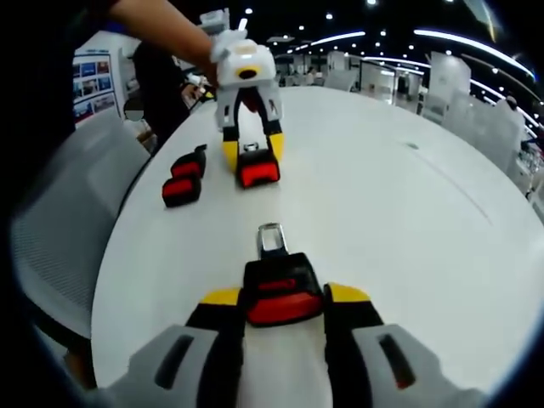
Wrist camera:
Is pixel (314, 211) more in the foreground than pixel (266, 361)? No
Checking: how far is pixel (168, 290) from my camera right now? Around 12.6 centimeters
Distance from camera: which is greater, pixel (311, 72) or pixel (402, 280)? Pixel (311, 72)
Is it the case that pixel (263, 282) is closer to the camera than pixel (285, 218)? Yes
Between pixel (285, 218) and pixel (311, 72), how far is it? Around 563.7 centimeters
